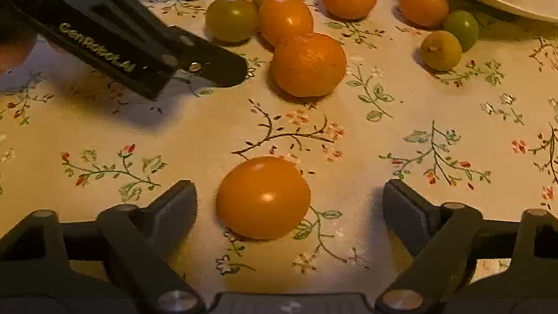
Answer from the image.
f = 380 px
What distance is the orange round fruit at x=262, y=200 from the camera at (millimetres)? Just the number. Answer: 134
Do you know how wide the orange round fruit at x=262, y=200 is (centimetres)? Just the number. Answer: 4
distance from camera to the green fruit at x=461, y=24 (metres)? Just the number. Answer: 0.24
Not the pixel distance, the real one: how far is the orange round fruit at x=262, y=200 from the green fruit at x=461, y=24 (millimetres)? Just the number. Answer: 187
